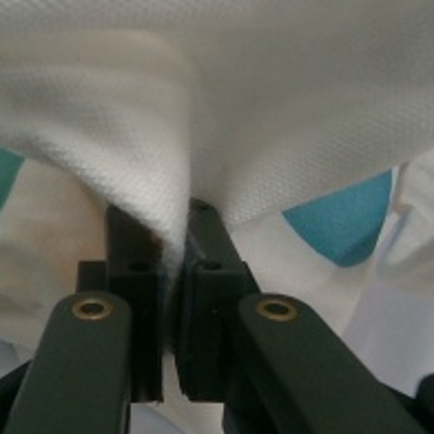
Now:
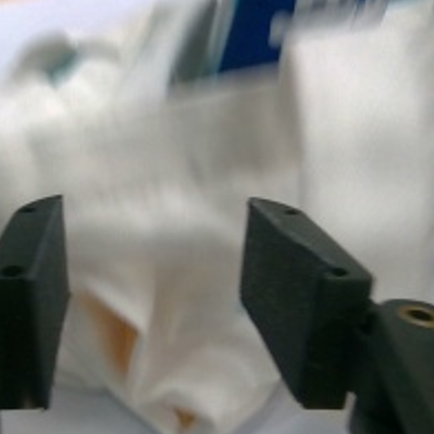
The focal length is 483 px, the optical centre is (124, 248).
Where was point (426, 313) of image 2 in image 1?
on the gripper
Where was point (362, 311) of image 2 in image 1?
on the gripper
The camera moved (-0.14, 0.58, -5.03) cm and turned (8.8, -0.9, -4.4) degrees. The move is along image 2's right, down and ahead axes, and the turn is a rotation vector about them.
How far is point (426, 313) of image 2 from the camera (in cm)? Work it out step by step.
Same point in image 1: it moves with the camera, so can't triangulate
Depth: about 7.4 cm
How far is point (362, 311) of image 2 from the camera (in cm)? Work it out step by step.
Same point in image 1: it moves with the camera, so can't triangulate
Depth: about 7.8 cm
